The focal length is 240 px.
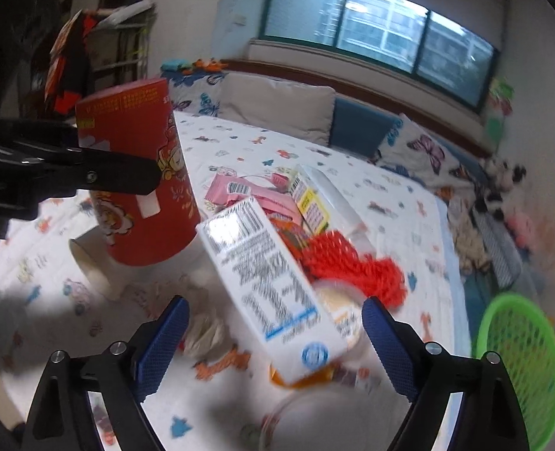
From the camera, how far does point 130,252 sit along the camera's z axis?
127 millimetres

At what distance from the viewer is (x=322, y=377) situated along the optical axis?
147mm

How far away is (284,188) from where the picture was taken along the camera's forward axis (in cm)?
34.4

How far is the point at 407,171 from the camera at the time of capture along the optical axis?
3.244 ft

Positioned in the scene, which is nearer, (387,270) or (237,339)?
(237,339)

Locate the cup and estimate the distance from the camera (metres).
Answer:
[171, 223], 0.134 metres

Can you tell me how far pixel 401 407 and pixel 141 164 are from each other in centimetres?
26.1

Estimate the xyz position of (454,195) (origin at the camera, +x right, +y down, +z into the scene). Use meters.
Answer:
(0.848, -0.152, 0.914)

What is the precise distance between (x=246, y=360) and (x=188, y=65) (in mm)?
1692

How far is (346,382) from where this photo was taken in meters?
0.163

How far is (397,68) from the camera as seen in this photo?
1.429 m

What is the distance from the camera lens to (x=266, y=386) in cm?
15.4

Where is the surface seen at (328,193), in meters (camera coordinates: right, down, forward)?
(0.063, -0.039, 0.289)

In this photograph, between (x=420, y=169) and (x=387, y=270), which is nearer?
(x=387, y=270)

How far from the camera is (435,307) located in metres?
0.235

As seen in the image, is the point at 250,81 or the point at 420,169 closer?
the point at 420,169

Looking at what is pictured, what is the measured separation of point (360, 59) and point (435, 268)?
189.6 centimetres

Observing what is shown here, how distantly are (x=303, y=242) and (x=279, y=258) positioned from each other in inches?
3.83
